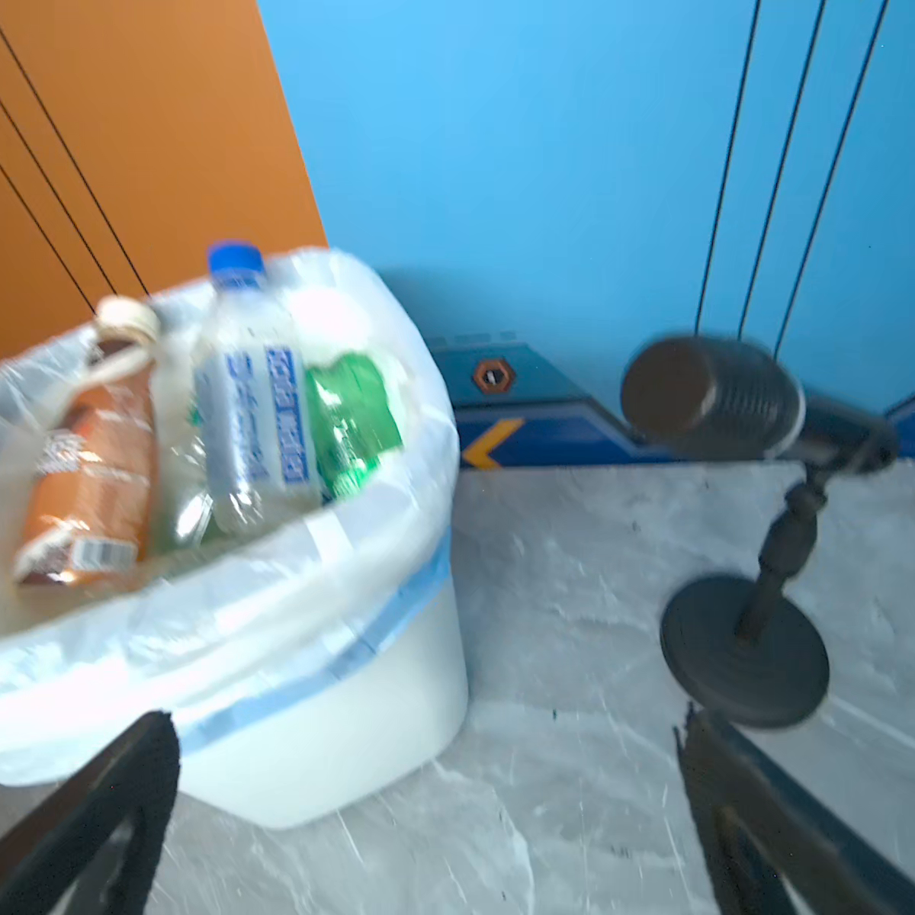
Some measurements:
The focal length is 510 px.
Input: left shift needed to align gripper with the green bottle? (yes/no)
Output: Yes
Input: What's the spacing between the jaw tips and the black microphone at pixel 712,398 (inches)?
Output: About 5.1 inches
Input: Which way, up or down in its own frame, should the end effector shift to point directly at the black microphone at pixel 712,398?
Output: Up
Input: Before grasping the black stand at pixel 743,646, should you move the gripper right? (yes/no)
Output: Yes
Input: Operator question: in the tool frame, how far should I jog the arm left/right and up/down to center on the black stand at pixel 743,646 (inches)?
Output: 9.6 inches right, 8.5 inches down
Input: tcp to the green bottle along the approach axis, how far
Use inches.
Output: About 9.4 inches
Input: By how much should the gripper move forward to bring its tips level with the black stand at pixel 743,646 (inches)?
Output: About 8.6 inches
